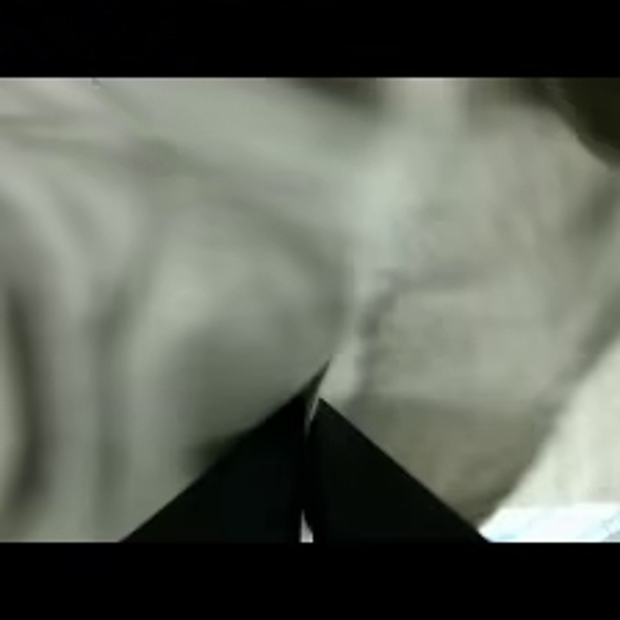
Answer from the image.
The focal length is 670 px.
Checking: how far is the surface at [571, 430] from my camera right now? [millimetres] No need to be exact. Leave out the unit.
196
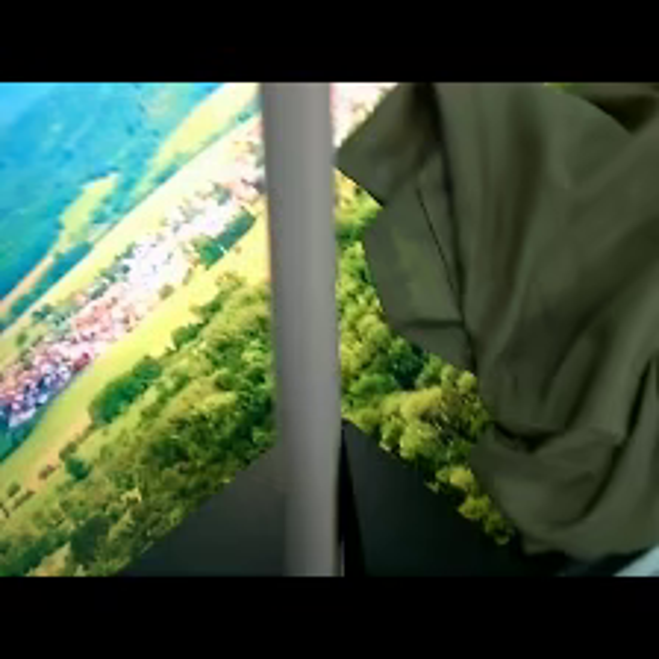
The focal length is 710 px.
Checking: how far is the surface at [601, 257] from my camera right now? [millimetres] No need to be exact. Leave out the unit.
406
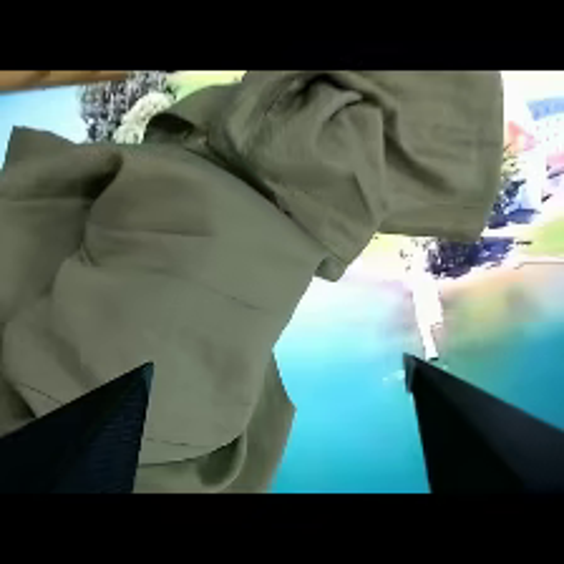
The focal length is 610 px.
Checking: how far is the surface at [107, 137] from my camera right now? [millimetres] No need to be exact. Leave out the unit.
406
